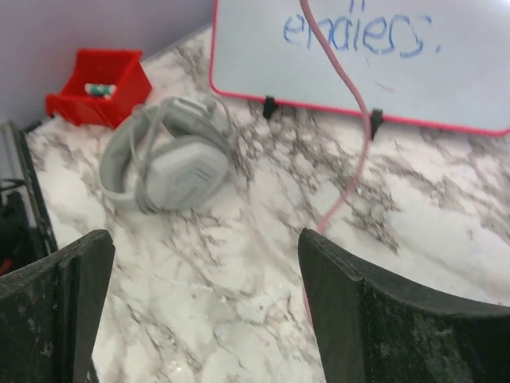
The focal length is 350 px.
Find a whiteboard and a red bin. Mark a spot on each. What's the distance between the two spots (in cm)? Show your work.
Whiteboard: pixel (445, 60), depth ≈ 41.0 cm
Red bin: pixel (105, 67), depth ≈ 63.5 cm
Offset in the image plane ≈ 48.6 cm
Depth offset = 63.5 − 41.0 = 22.5 cm
Straight-line distance = √(offset in the image plane² + depth offset²) = √(48.6² + 22.5²) = 53.6 cm
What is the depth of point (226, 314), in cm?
41.2
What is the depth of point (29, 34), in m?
0.600
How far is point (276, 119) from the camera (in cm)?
53.9
